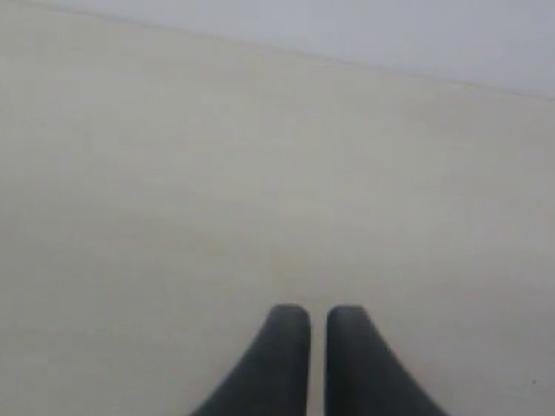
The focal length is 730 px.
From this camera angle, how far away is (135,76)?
0.601 m

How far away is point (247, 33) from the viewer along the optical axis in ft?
2.206

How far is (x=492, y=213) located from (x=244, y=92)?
227 mm

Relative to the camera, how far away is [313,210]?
47.4 centimetres

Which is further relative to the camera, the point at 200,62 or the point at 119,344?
the point at 200,62

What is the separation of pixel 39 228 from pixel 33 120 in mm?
125

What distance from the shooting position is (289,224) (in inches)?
18.10

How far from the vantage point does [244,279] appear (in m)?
0.414

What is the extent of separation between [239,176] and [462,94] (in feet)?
0.844

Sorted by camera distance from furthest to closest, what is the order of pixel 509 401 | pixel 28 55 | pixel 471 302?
1. pixel 28 55
2. pixel 471 302
3. pixel 509 401

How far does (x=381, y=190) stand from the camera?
1.649ft

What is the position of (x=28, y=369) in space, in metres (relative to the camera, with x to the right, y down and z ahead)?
(-0.113, 0.074, 0.348)

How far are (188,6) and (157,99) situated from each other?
5.28 inches

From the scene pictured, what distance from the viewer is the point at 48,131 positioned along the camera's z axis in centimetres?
51.7

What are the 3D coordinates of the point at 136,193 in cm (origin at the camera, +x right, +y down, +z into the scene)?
(-8.9, -1.0, 46.9)

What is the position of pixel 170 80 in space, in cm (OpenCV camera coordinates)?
(-8.7, -10.4, 60.1)

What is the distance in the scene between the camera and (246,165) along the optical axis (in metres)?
0.510

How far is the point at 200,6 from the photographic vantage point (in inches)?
26.05

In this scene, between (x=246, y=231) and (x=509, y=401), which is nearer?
(x=509, y=401)

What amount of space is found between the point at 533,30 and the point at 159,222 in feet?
1.284

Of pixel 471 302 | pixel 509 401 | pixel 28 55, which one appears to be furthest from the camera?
pixel 28 55

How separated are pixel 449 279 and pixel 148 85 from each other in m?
0.295

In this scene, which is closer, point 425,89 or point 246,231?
point 246,231
